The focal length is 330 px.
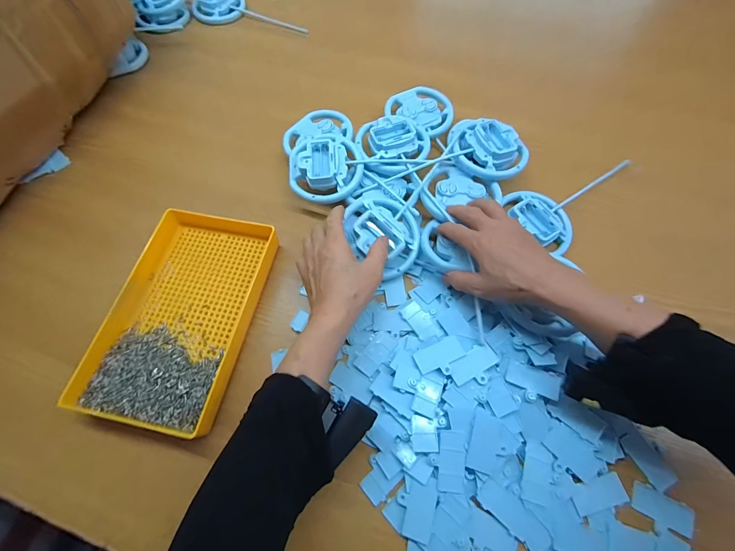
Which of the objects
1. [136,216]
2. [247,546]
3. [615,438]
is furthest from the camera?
[136,216]

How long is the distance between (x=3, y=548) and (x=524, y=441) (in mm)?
1105

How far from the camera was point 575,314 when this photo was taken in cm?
29.3

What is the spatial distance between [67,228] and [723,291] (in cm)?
91.5

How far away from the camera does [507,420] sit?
331 mm

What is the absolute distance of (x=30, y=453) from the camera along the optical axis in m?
0.34

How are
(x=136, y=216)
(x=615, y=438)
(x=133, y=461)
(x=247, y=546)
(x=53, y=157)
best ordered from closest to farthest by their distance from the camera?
(x=247, y=546), (x=615, y=438), (x=133, y=461), (x=136, y=216), (x=53, y=157)

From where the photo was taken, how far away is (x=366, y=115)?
1.760 feet

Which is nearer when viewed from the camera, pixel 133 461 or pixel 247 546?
pixel 247 546

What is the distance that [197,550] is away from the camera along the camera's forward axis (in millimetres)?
216

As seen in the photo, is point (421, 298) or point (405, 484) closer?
point (405, 484)

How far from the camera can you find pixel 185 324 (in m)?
0.39

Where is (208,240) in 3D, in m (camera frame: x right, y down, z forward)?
(-0.211, -0.046, 0.440)

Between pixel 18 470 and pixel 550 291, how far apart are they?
55.5 centimetres

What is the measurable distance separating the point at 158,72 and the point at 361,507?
2.512 feet

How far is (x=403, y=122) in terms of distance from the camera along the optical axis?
468 mm

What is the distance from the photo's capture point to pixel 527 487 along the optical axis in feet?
1.04

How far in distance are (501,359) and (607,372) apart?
0.09 meters

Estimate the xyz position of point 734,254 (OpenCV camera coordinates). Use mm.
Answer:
(504, -29, 453)

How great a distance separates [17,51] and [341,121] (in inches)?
16.06

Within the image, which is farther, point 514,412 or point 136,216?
point 136,216

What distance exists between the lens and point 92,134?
1.804 feet

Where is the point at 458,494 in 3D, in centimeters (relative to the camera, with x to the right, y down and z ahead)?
(8.6, 20.7, 31.3)
